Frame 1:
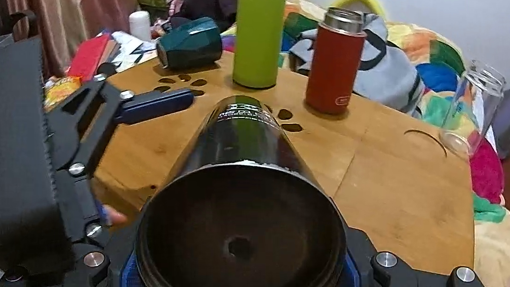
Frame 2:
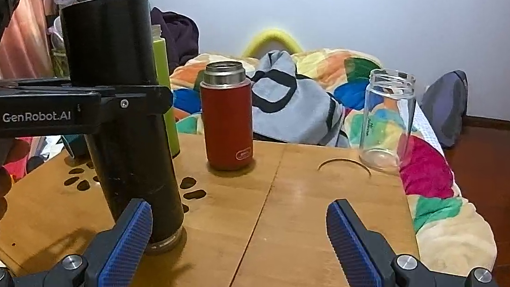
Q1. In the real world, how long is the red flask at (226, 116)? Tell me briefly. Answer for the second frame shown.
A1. Roughly 0.135 metres.

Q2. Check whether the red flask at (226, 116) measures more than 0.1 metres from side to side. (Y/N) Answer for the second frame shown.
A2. N.

